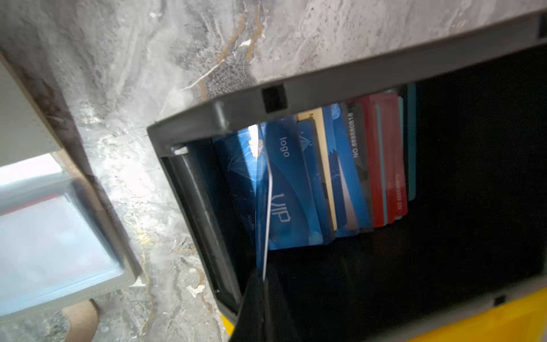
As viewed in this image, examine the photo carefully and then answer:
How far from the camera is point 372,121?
0.12m

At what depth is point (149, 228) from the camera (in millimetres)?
141

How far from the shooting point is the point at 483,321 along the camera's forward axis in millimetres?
92

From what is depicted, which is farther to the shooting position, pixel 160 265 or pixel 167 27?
pixel 160 265

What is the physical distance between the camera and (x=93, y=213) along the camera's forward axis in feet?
0.42

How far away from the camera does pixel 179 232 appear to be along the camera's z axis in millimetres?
145

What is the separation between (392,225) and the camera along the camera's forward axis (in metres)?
0.14

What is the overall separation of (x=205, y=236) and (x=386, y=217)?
129 mm

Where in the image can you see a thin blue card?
(263, 213)

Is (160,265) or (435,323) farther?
(160,265)

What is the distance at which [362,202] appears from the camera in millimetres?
134

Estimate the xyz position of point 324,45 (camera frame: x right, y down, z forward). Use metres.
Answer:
(0.042, -0.076, 0.126)

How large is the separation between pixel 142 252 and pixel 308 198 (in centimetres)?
13.0

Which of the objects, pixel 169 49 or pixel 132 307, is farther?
pixel 132 307

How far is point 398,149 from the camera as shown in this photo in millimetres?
130

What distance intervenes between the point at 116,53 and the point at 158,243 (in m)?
0.12

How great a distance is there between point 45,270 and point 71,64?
12.8cm

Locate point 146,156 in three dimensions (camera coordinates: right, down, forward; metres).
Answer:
(-0.077, -0.008, 0.128)
